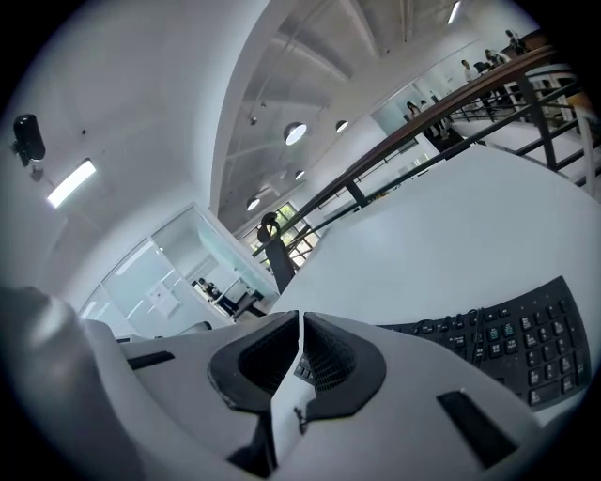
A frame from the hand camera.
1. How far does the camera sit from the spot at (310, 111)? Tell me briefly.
Depth: 3.58m.
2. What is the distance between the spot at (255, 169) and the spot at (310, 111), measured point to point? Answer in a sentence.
That's roughly 2.68m.
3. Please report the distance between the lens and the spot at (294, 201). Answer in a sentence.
The depth is 6.79m.
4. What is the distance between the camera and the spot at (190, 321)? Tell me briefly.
About 1.53m from the camera.
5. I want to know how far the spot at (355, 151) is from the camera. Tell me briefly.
Roughly 5.00m.
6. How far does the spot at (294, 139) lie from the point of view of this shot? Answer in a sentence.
It's roughly 2.38m from the lens.
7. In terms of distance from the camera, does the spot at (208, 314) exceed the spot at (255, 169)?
no
